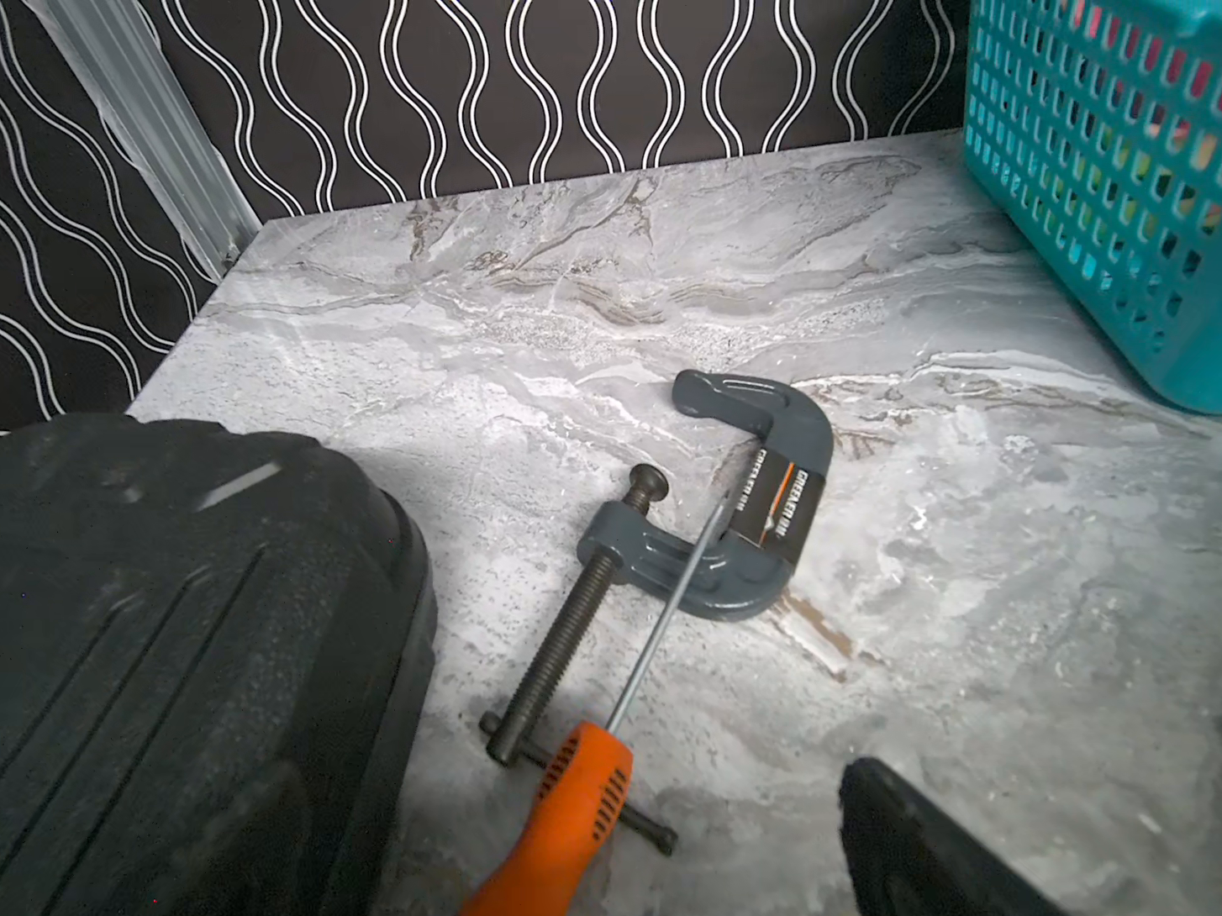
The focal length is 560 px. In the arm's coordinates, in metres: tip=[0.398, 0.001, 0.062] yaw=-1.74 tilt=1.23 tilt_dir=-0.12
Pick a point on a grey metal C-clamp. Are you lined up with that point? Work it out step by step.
Grey metal C-clamp: pixel (798, 427)
Where the gripper would land if it went straight down: (600, 850)
Gap right in the picture ≈ 0.073 m
Gap up in the picture ≈ 0.122 m
Picture right, in the arm's axes = (cos(yaw), sin(yaw)) = (cos(-1.74), sin(-1.74)) = (-0.168, -0.986)
Picture up, in the arm's axes = (-sin(yaw), cos(yaw)) = (0.986, -0.168)
Move = gap right * picture right + gap up * picture up = 0.073 * (-0.168, -0.986) + 0.122 * (0.986, -0.168) = (0.108, -0.092) m
New position = tip + move = (0.398, 0.001) + (0.108, -0.092) = (0.506, -0.091) m
Distance to move = sqrt(0.108^2 + (-0.092)^2) = 0.142 m
Lined up (within 0.02 m)? 0.142 >= 0.02, so no
